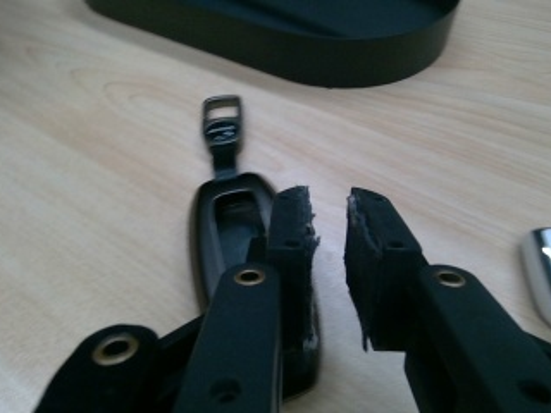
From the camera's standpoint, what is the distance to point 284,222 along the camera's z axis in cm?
8.5

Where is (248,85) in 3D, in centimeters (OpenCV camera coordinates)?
(-1.5, -7.1, 21.9)

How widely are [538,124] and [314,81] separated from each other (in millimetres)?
122

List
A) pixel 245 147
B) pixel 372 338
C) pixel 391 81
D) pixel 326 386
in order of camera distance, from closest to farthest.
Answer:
1. pixel 372 338
2. pixel 326 386
3. pixel 245 147
4. pixel 391 81

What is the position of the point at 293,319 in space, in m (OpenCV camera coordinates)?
(0.004, 0.024, 0.078)

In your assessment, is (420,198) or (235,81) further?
(235,81)

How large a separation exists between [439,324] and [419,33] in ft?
0.596

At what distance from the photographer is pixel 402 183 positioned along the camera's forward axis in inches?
6.65

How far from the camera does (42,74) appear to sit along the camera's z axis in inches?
9.22

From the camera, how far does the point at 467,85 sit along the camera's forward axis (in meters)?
0.211

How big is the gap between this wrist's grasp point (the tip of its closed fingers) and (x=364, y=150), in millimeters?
84

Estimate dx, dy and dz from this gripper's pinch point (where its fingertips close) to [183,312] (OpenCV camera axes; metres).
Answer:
(-0.049, 0.032, 0.026)

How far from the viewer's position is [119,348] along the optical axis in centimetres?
6.2

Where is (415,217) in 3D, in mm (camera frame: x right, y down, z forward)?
(60, 5, 157)

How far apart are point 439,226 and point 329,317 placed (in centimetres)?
6.2

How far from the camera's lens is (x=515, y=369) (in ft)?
0.158

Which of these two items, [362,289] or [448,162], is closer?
[362,289]

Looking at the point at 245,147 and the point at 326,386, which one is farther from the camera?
the point at 245,147

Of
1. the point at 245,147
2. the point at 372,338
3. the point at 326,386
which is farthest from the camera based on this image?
the point at 245,147

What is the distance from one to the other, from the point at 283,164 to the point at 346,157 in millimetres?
31

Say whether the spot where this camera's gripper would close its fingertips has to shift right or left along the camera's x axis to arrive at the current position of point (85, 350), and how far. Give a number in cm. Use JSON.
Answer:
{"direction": "left", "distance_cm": 4.5}

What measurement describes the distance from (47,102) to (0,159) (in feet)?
0.145

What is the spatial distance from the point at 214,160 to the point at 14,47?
7.28 inches

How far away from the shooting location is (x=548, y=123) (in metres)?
0.188

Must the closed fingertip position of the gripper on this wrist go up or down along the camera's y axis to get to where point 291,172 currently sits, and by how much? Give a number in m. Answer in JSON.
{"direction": "up", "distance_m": 0.022}

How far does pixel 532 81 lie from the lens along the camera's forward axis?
21.1 centimetres

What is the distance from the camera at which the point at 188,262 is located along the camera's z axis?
0.150 meters
